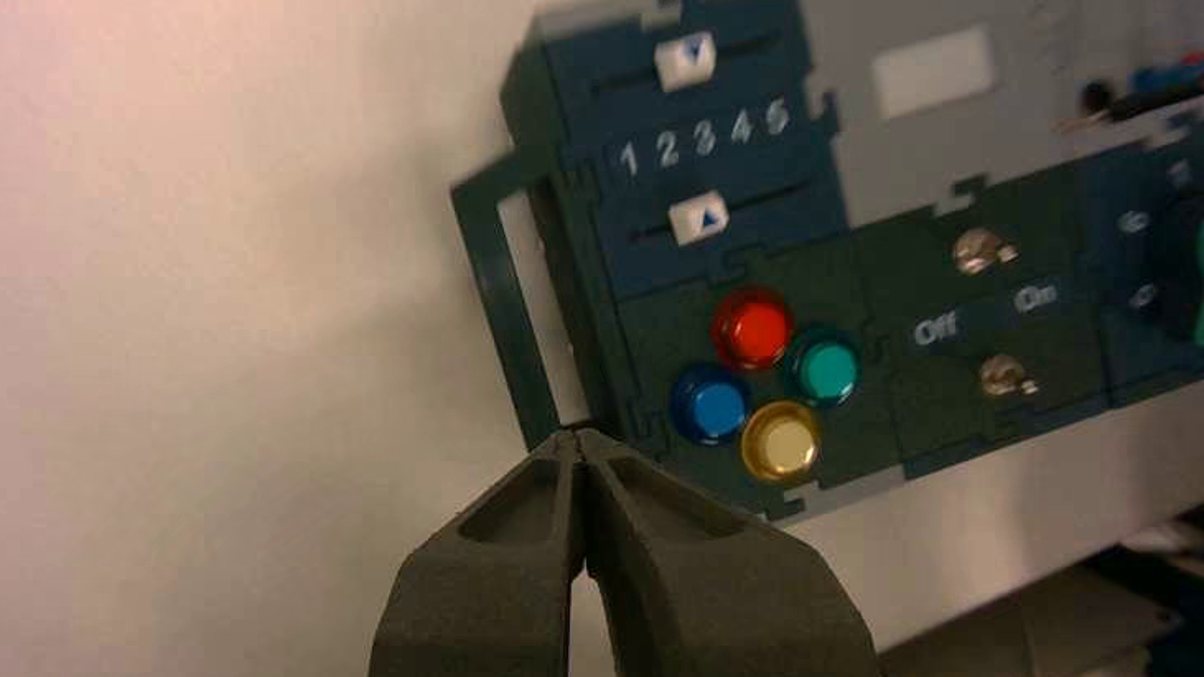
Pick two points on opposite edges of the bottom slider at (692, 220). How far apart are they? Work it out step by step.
Physical size ≈ 2.0 cm
Opposite edges: (672, 227), (727, 209)
Size in pixels = √((727 - 672)² + (227 - 209)²) = 58 px
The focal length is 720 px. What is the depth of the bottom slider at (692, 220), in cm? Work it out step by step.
Depth = focal length · physical size / size in pixels = 720 · 2.0 / 58 = 24.8 cm
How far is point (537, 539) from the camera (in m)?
0.090
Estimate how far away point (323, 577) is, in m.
0.355
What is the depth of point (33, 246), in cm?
31.9
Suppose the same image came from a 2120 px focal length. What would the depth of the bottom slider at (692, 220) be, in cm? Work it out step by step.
Depth = focal length · physical size / size in pixels = 2120 · 2.0 / 58 = 73.1 cm
